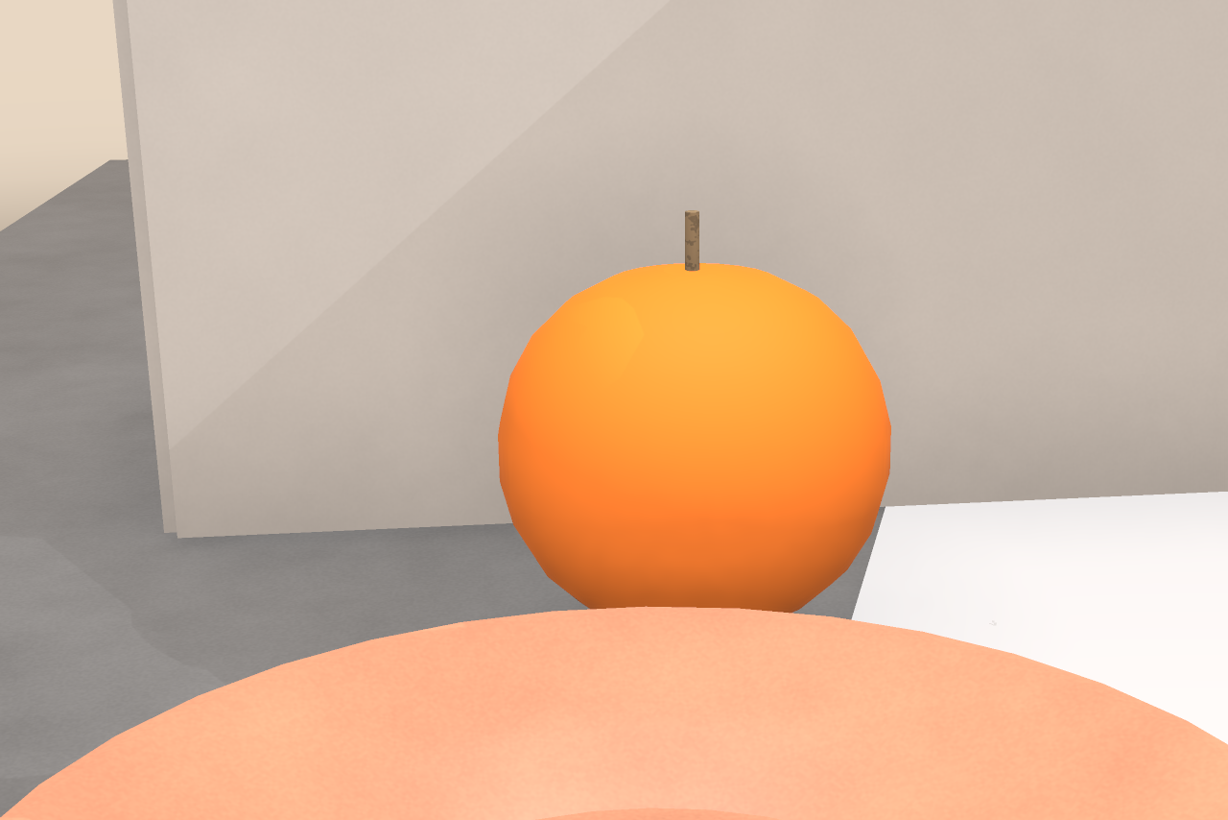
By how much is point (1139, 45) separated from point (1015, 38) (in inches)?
1.00

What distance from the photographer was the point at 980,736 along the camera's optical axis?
0.251 m

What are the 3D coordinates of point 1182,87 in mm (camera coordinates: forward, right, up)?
(360, 114, 65)

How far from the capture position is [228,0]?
341 millimetres

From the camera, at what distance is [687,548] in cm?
28.8

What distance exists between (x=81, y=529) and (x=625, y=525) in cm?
14.8

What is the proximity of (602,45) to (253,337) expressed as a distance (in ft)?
0.298

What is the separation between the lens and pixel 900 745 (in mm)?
254

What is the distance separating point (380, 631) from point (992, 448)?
5.40 inches

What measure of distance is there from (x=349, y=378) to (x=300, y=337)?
0.013 meters

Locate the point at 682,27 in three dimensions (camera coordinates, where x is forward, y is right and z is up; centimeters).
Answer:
(34.9, 1.3, 7.5)

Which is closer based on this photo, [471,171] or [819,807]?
[819,807]

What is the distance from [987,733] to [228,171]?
7.32 inches

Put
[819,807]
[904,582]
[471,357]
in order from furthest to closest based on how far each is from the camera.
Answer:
[471,357] → [904,582] → [819,807]

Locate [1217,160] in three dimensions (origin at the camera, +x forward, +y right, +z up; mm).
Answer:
(365, 123, 51)

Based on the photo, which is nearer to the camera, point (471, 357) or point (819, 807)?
point (819, 807)

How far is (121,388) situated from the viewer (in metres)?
0.487

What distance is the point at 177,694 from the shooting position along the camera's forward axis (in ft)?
0.995

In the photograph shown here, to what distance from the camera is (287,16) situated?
0.342 meters

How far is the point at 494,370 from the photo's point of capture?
0.366 m

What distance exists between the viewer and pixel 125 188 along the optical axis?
0.801 meters

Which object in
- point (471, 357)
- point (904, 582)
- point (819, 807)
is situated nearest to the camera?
point (819, 807)

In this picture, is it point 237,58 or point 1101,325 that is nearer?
point 237,58
